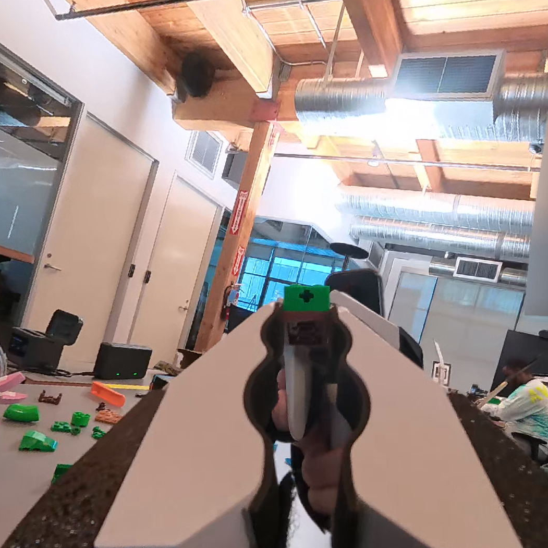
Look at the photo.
How far do you reckon the small green brick at pixel [307, 296] is from the surface at [492, 65]? Roughly is fine. Use a full sentence.
=> The 3D distance between the small green brick at pixel [307, 296] and the surface at [492, 65] comes to 3.2m.
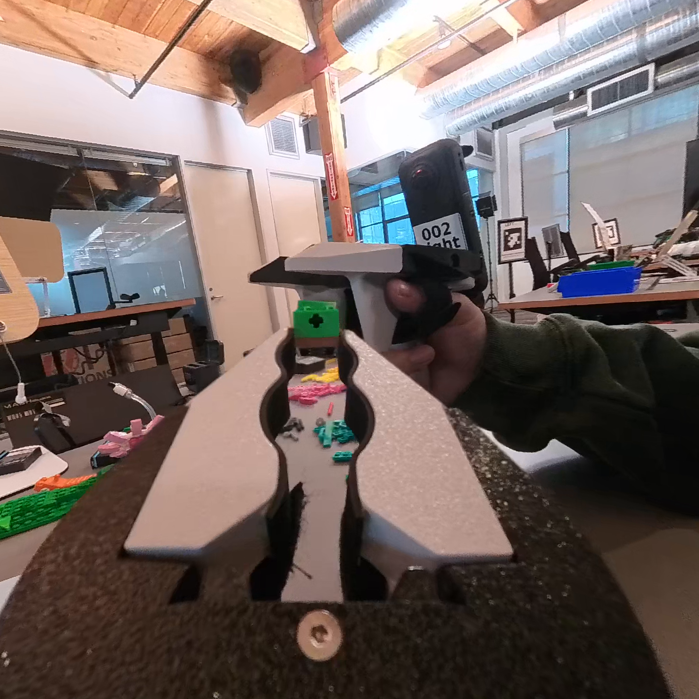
How far do you reckon the table at pixel [666, 605] is from the surface at [366, 95]? Roughly is fine. Use a full sentence.
=> The 3D distance between the table at pixel [666, 605] and the surface at [366, 95] comes to 5.8m.
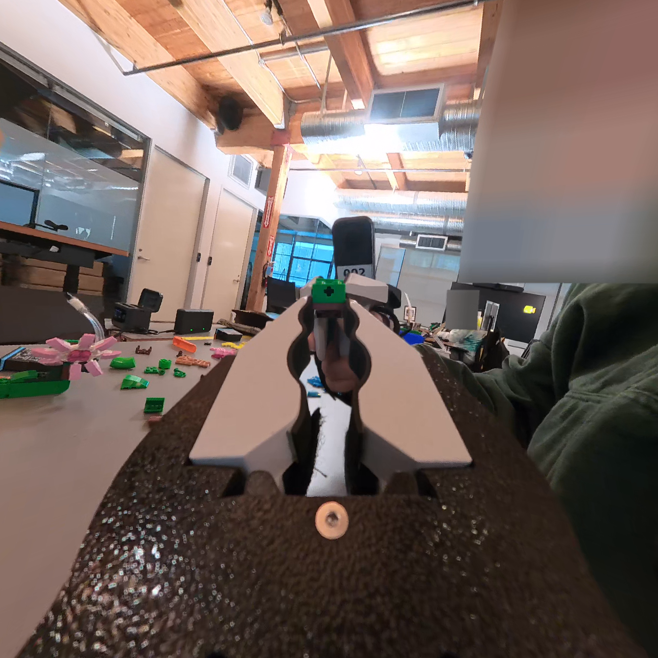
How far do you reckon the surface at [105, 407] is from the grey table at pixel [71, 463]? Roughly is fine. Use a full sentence.
=> The 3D distance between the surface at [105, 407] and the grey table at pixel [71, 463] comes to 0.1m.
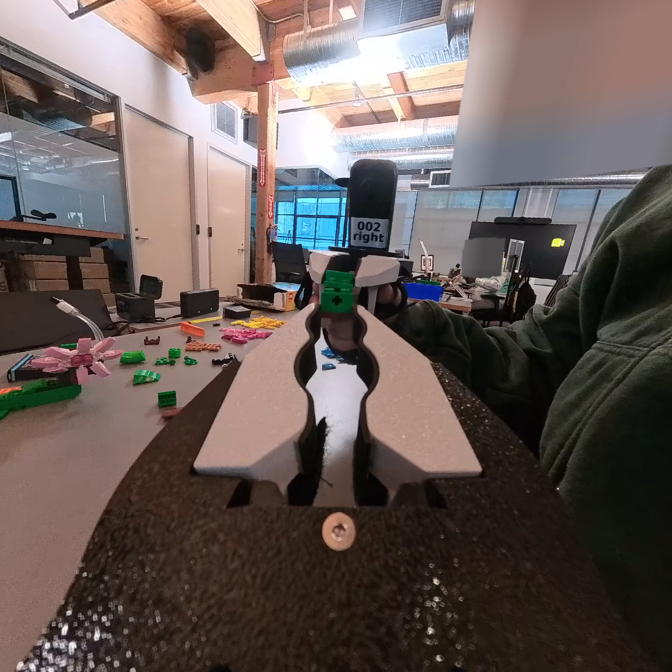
How far do you reckon the green stem build at pixel [43, 395] is from the grey table at pixel [54, 473]? Roughly is fine. Use a full sentence.
=> The 3D distance between the green stem build at pixel [43, 395] and the grey table at pixel [54, 473] comes to 0.1m.
